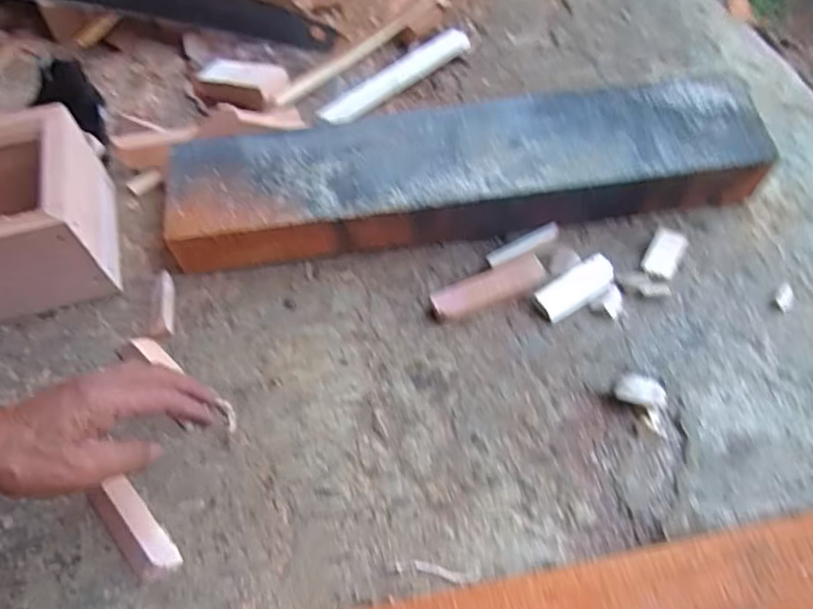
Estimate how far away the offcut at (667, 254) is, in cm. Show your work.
Edges: (676, 231), (653, 278)
Physical span ≈ 5.1 cm
Span in the image = √((676 − 653)² + (278 − 231)²) = 52 px
Focal length ≈ 620 px
Distance = focal length × physical span ÷ span in the image = 620 × 5.1 ÷ 52 = 60.8 cm
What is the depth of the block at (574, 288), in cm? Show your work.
Edges: (539, 311), (612, 265)
Physical span ≈ 8.2 cm
Span in the image = √((612 − 539)² + (311 − 265)²) = 86 px
Distance = focal length × physical span ÷ span in the image = 620 × 8.2 ÷ 86 = 59.1 cm
